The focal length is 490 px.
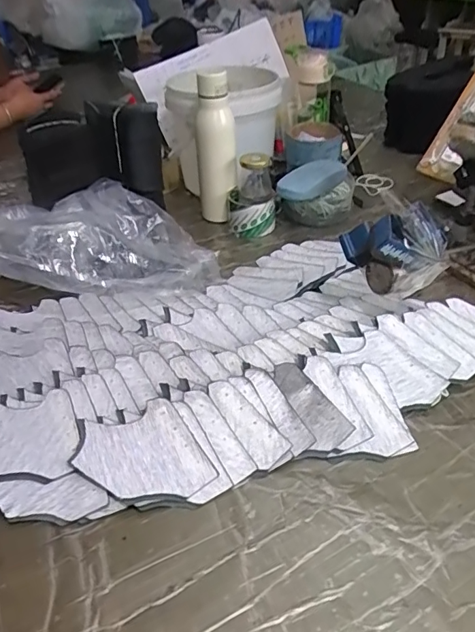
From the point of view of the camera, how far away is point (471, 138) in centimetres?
65.4

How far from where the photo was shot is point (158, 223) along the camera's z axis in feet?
2.338

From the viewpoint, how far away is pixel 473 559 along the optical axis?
1.301 feet

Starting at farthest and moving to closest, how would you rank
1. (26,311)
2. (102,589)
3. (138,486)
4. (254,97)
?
(254,97) > (26,311) > (138,486) > (102,589)

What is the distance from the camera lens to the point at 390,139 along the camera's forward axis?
1135mm

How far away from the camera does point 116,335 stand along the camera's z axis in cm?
61.2

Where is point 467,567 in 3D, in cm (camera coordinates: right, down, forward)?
(18.3, 20.1, 39.2)

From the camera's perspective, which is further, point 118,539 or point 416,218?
point 416,218

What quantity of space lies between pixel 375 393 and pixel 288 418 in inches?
3.92

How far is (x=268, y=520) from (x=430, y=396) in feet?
0.722

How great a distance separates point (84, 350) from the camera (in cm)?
57.4

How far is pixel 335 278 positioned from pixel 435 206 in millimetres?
305

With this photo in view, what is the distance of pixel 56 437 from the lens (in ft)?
1.595

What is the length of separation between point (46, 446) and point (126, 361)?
12.5cm

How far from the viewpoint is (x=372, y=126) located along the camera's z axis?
1287 millimetres

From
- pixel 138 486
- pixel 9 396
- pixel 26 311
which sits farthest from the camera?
pixel 26 311

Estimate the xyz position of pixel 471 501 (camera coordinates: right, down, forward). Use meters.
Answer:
(0.208, 0.165, 0.437)

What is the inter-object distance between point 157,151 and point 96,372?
37.8cm

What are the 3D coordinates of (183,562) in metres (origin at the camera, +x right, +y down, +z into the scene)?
(-0.044, 0.202, 0.402)

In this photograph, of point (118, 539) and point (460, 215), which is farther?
point (460, 215)

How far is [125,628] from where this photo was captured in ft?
1.191

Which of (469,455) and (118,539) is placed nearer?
(118,539)

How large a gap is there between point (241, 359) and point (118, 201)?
33.6 centimetres
